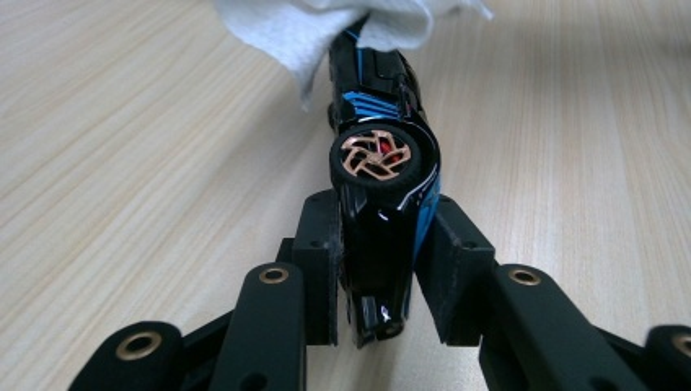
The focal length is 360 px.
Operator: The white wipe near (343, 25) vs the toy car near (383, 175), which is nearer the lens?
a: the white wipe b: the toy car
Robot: b
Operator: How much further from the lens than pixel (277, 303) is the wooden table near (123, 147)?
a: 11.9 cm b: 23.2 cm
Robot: a
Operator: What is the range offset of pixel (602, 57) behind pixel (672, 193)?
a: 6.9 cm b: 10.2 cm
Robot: a
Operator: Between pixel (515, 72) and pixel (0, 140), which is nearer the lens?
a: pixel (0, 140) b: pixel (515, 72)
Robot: a
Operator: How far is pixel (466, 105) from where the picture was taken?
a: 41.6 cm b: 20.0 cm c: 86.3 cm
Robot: b
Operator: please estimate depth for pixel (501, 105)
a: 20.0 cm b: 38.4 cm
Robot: a
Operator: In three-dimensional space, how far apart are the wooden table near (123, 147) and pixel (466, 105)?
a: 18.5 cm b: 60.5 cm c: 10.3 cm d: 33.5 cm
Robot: a
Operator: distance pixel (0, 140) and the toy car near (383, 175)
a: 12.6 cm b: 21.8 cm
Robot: b
